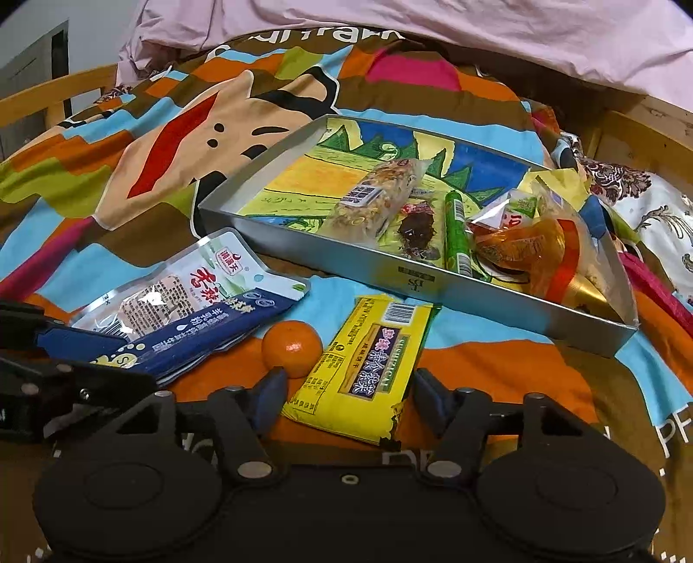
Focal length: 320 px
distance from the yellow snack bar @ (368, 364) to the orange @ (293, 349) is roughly 4.0cm
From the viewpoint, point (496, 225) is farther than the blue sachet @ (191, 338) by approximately 6.1cm.
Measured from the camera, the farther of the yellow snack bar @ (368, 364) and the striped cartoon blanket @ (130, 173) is the striped cartoon blanket.
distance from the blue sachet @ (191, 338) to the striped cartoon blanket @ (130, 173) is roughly 25.8cm
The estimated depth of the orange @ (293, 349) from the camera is 16.5cm.
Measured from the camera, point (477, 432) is 7.0cm away.
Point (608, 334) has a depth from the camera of 16.5cm.
